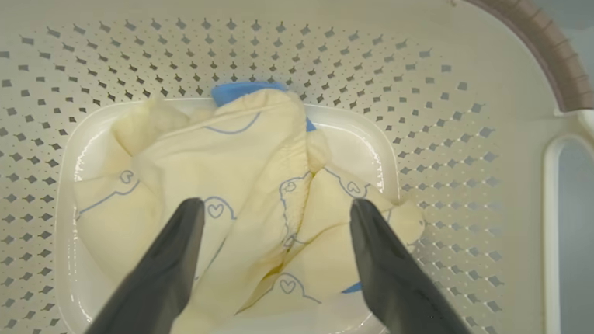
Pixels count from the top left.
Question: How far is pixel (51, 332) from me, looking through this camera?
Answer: 23.6 cm

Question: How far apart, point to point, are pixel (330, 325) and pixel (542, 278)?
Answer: 15.1 cm

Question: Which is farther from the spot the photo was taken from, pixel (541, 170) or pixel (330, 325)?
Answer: pixel (330, 325)

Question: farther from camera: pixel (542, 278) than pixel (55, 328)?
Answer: no

